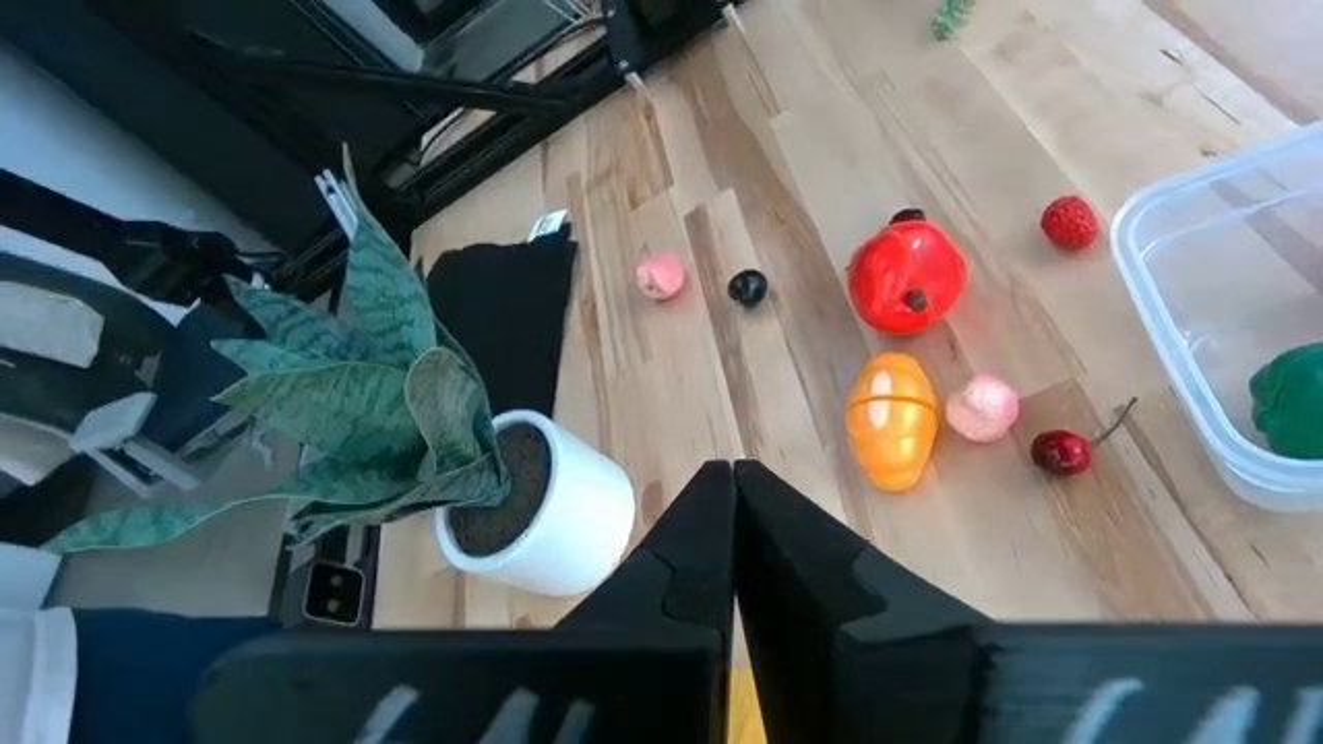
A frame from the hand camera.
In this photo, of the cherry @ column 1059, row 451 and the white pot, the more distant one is the white pot.
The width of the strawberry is 2.8 centimeters.
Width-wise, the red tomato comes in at 5.8 centimeters.
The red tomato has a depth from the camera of 34.4 centimeters.
